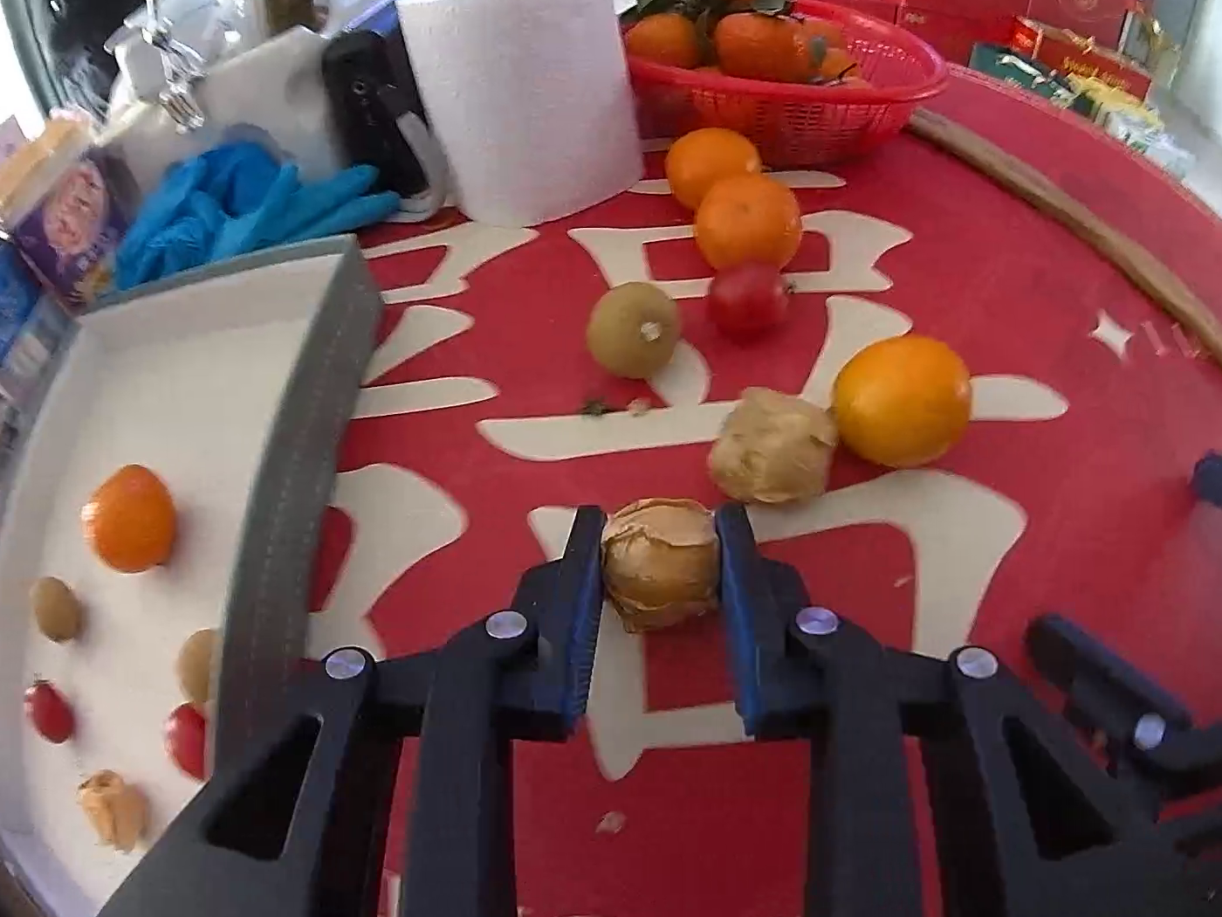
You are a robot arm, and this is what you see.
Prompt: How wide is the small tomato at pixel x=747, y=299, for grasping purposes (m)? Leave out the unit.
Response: 0.024

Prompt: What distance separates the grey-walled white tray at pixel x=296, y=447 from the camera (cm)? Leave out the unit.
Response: 12.0

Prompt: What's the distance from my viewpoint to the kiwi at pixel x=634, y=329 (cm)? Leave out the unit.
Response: 14.0

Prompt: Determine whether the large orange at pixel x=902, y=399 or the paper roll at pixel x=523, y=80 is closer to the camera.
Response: large orange

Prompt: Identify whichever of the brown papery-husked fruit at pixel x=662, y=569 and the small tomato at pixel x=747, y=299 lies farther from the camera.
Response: small tomato

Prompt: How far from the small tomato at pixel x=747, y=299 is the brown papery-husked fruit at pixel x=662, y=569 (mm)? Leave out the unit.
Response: 83

